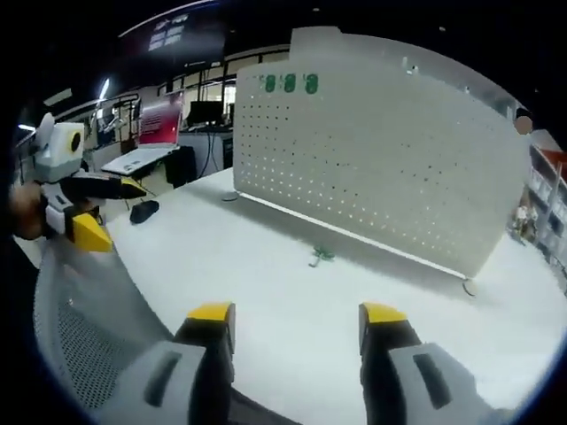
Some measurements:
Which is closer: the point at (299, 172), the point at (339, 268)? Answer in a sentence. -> The point at (339, 268) sits closer.
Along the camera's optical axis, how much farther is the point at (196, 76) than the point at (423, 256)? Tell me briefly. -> Just about 326.9 centimeters.
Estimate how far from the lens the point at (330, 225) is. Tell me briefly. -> Estimated at 43.9 centimeters.
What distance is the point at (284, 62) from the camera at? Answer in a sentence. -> It's about 30.6 centimeters away.
